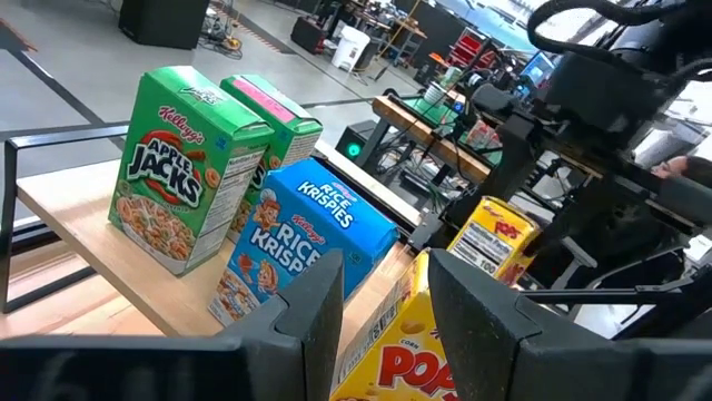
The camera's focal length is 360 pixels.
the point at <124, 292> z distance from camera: 24.0 centimeters
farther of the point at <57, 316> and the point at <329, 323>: the point at <57, 316>
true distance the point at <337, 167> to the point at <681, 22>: 67.7 centimeters
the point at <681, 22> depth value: 21.8 centimeters
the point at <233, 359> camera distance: 3.5 centimeters
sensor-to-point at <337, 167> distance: 84.9 centimeters
